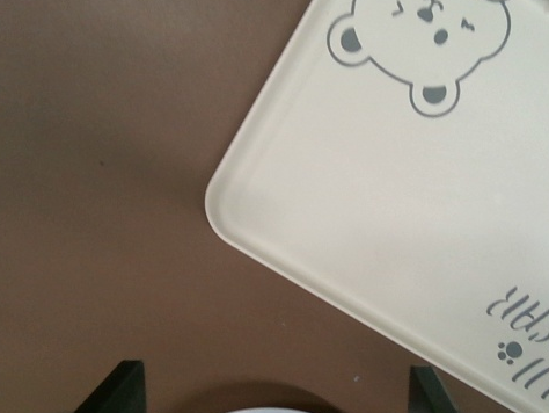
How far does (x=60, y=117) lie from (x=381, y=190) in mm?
249

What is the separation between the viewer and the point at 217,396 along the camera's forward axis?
14.91 inches

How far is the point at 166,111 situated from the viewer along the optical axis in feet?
1.126

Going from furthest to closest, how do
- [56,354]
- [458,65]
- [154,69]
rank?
1. [56,354]
2. [154,69]
3. [458,65]

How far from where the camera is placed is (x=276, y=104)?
33.0cm

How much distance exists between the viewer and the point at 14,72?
0.353 m

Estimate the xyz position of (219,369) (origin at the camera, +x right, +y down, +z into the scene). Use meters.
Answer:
(-0.045, 0.136, 0.374)

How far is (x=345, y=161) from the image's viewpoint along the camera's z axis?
0.330 metres

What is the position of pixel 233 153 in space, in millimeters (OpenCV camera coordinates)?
(-30, -39, 339)

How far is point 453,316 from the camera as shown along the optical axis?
1.107 ft

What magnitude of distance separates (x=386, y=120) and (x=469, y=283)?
14.0 cm

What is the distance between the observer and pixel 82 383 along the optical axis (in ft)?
1.284

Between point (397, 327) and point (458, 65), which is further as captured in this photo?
point (397, 327)

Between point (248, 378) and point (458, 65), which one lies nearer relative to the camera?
point (458, 65)

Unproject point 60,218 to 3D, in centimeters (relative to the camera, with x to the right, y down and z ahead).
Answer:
(-16.9, 1.0, 36.8)

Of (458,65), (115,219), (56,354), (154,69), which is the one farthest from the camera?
(56,354)

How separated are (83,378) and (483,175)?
366mm

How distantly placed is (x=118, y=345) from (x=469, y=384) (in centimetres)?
29.0

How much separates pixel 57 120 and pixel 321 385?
0.970 feet

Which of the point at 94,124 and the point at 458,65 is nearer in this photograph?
the point at 458,65

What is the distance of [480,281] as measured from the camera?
331 mm

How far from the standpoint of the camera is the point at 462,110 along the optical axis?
0.313 meters

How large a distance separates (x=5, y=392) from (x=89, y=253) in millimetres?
155
